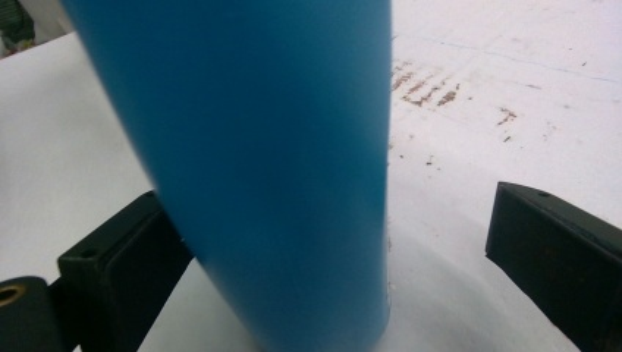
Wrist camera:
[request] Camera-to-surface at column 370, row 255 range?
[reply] 6.3 centimeters.
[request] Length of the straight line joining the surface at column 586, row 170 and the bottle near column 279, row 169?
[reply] 15.1 centimeters.
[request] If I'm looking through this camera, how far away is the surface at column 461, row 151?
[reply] 15.4 centimeters.
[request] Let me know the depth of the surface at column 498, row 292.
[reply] 10.5 centimeters.
